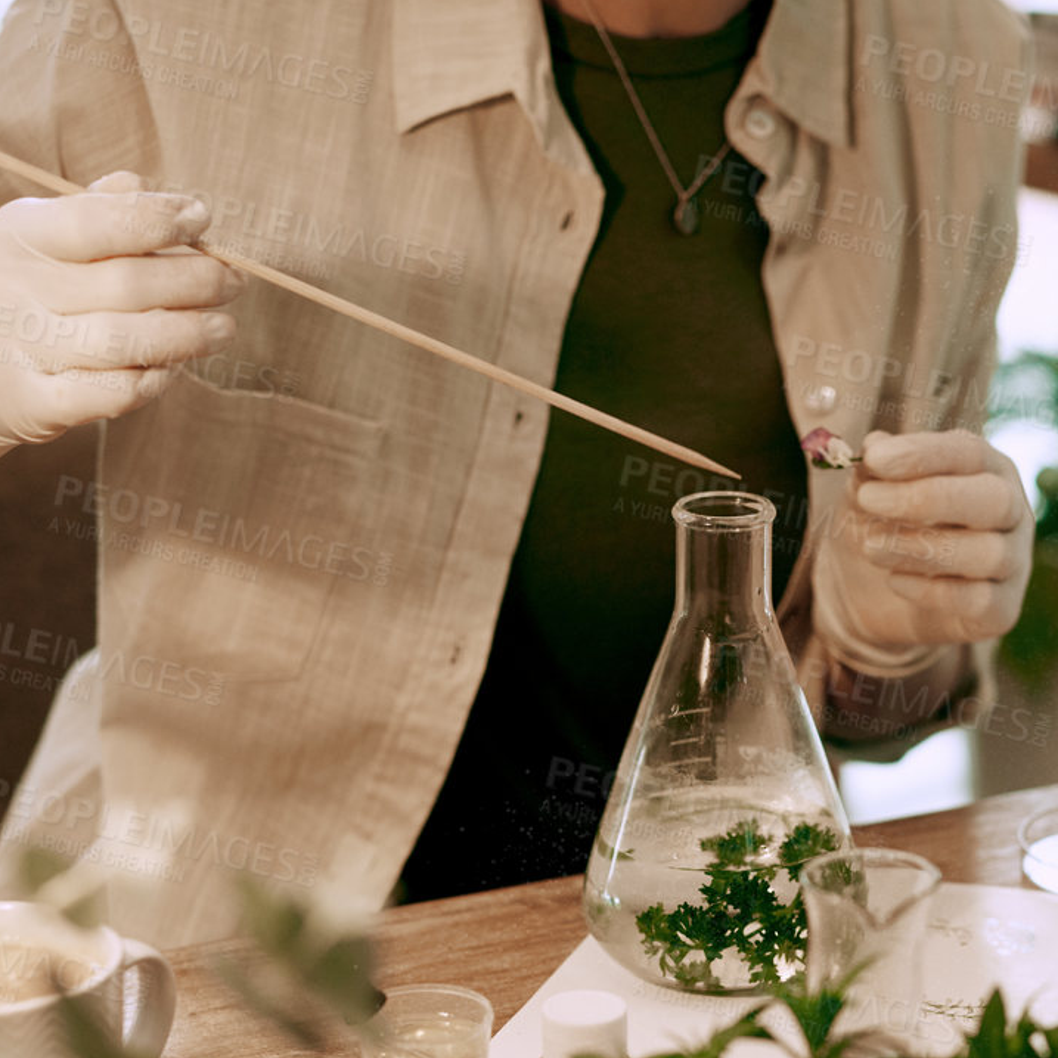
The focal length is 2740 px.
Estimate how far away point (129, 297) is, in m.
0.93
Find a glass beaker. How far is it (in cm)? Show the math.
Location: (713, 778)
Opposite edges: (698, 987), (740, 498)
Span in the image = √((740 − 698)² + (987 − 498)²) = 491 px
True span ≈ 15.3 cm
Distance from the camera = focal length × true span ÷ span in the image = 2740 × 15.3 ÷ 491 = 85.4 cm
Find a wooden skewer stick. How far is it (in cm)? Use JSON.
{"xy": [359, 313], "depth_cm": 88.2}
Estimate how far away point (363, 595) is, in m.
1.10
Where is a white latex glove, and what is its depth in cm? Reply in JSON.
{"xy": [58, 323], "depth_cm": 93.1}
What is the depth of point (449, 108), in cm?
107.5
